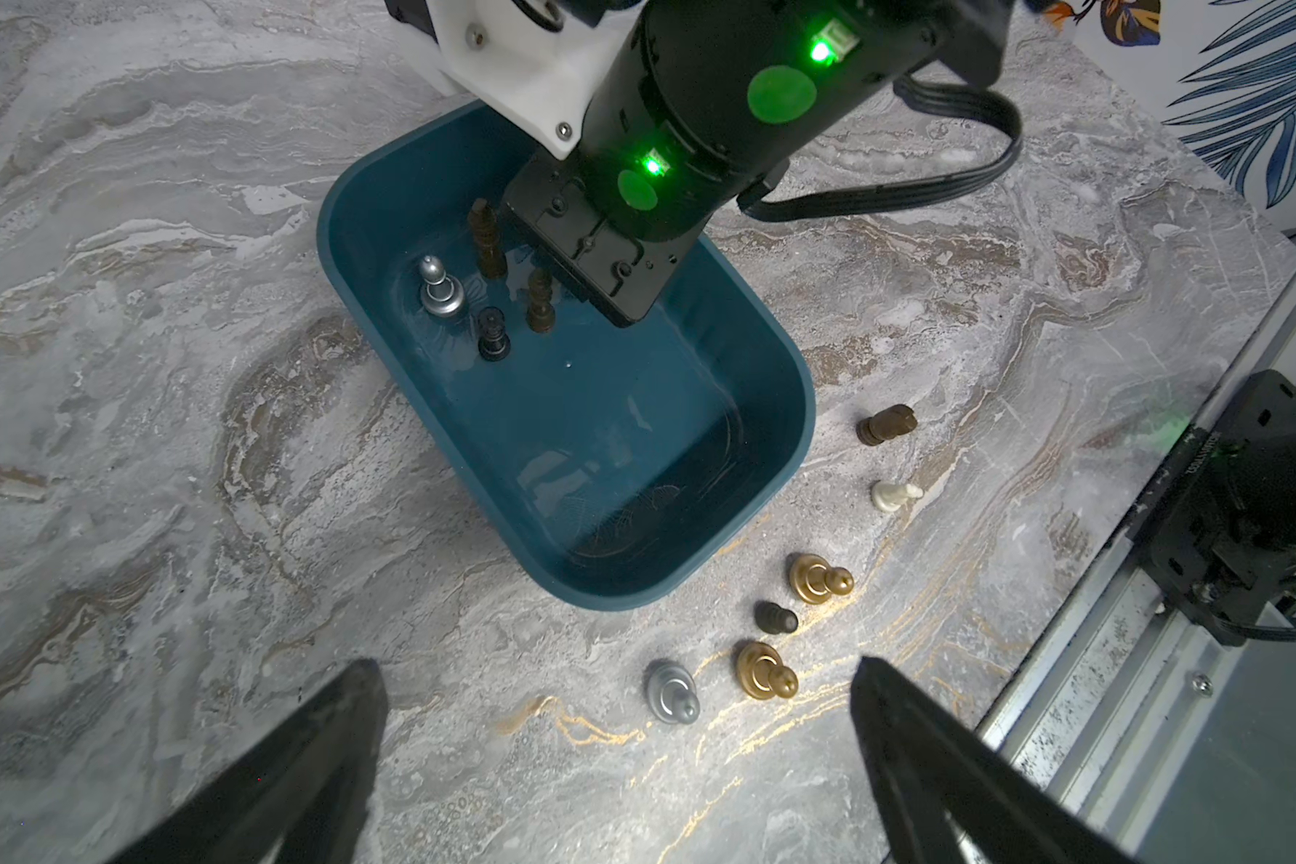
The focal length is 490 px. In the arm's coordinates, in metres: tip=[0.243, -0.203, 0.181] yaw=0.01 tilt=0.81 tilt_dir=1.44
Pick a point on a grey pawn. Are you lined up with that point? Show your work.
Grey pawn: at (671, 691)
Spot straight below the gripper: (580, 629)
Offset right in the image ≈ 0.045 m
Offset up in the image ≈ -0.026 m
Image right, in the arm's axes = (cos(yaw), sin(yaw)) = (cos(0.01), sin(0.01)) = (1.000, 0.010)
Image up, in the arm's axes = (-sin(yaw), cos(yaw)) = (-0.010, 1.000)
Move = offset right × image right + offset up × image up = 0.045 × (1.000, 0.010) + (-0.026) × (-0.010, 1.000) = (0.045, -0.026) m
Target = tip + move = (0.243, -0.203) + (0.045, -0.026) = (0.288, -0.229) m
Distance to move = √(0.045² + (-0.026)²) = 0.052 m
Lined up (within 0.02 m)? 0.052 ≥ 0.02, so no
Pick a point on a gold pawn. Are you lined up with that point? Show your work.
Gold pawn: at (765, 671)
Spot straight below the gripper: (580, 629)
Offset right in the image ≈ 0.094 m
Offset up in the image ≈ -0.020 m
Image right, in the arm's axes = (cos(yaw), sin(yaw)) = (cos(0.01), sin(0.01)) = (1.000, 0.010)
Image up, in the arm's axes = (-sin(yaw), cos(yaw)) = (-0.010, 1.000)
Move = offset right × image right + offset up × image up = 0.094 × (1.000, 0.010) + (-0.020) × (-0.010, 1.000) = (0.094, -0.019) m
Target = tip + move = (0.243, -0.203) + (0.094, -0.019) = (0.337, -0.222) m
Distance to move = √(0.094² + (-0.019)²) = 0.096 m
Lined up (within 0.02 m)? 0.096 ≥ 0.02, so no
